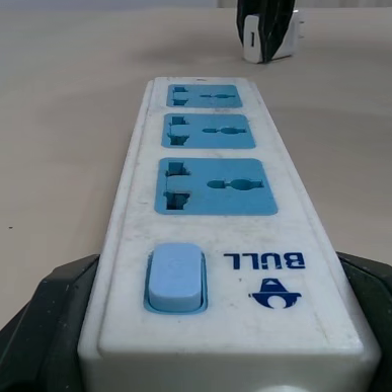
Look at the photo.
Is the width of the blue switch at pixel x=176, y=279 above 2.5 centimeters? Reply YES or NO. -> NO
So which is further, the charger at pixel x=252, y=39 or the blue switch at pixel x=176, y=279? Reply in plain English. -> Looks like the charger.
